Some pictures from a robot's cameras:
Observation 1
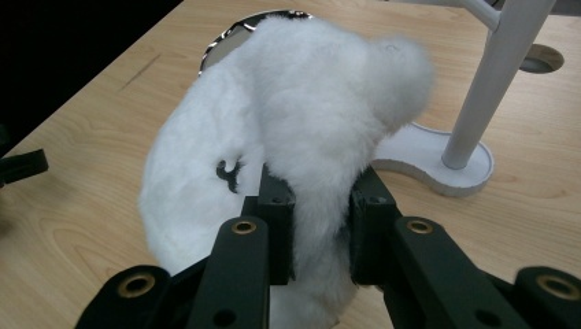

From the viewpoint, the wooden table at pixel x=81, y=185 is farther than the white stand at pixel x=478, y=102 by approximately 0.146 m.
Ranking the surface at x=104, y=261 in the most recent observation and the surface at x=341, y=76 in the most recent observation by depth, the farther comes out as the surface at x=104, y=261 in the most recent observation.
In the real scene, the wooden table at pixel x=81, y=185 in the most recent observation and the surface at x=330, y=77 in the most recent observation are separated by 0.355 m, point to point.
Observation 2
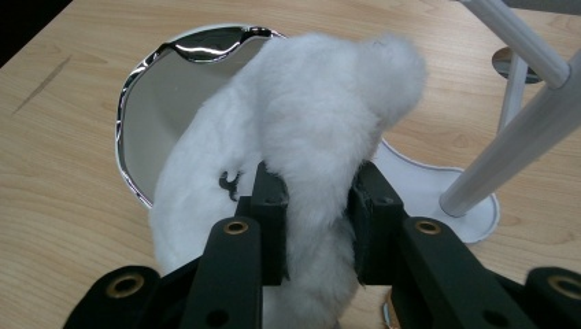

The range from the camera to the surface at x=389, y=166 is 0.233 m.
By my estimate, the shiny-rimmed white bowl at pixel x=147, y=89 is 0.184 m from the camera.
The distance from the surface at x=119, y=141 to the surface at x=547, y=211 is 0.296 m.
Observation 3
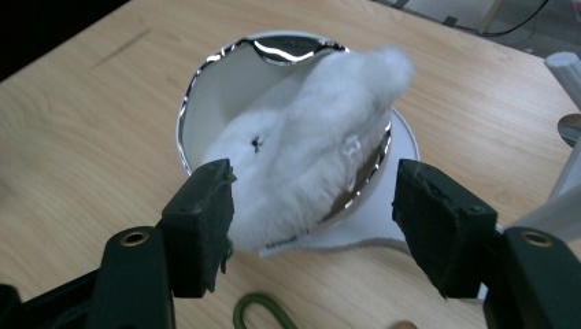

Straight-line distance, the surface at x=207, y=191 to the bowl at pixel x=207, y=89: 0.139 m.
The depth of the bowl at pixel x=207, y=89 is 0.200 m.
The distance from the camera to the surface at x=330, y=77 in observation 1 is 0.088 m.
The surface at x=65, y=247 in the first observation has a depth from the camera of 0.293 m.
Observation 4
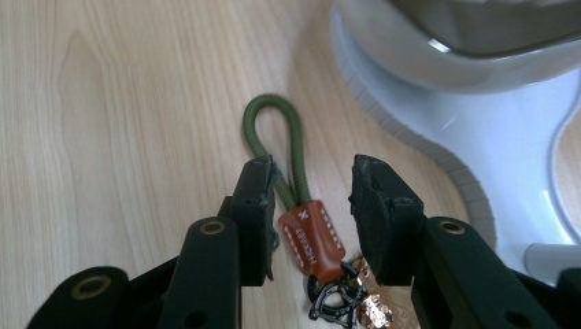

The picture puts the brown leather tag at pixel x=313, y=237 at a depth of 0.145 m.
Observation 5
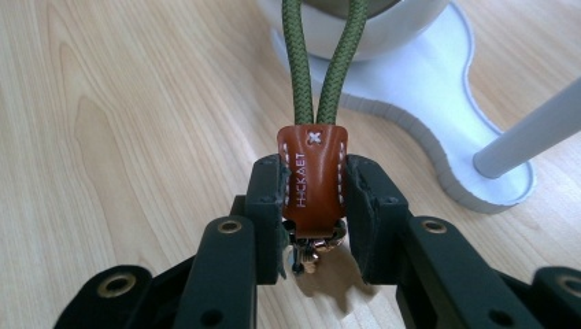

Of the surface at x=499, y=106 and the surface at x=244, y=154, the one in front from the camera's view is the surface at x=244, y=154.
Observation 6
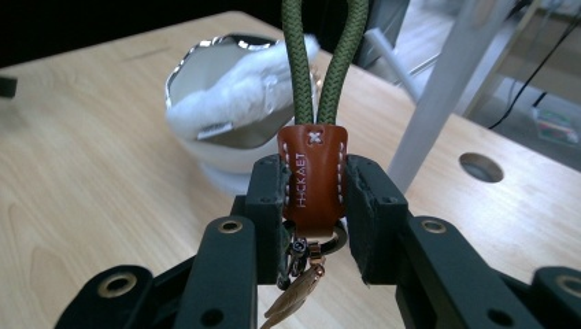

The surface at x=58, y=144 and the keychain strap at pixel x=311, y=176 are 0.341 m apart.
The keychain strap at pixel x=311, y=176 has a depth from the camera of 0.097 m.
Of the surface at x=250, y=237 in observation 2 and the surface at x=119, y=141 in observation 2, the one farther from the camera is the surface at x=119, y=141 in observation 2.
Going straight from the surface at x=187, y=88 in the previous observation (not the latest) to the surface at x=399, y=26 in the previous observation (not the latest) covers 0.149 m.
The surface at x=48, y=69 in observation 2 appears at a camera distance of 0.346 m.
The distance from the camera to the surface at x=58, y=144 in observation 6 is 0.319 m.
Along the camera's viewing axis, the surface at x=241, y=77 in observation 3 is 0.206 m out.
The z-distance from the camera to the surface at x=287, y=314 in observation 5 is 0.159 m.
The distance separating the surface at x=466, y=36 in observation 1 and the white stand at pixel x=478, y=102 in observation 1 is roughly 0.222 m.
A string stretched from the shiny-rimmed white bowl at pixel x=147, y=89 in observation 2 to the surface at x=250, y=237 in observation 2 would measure 0.155 m.
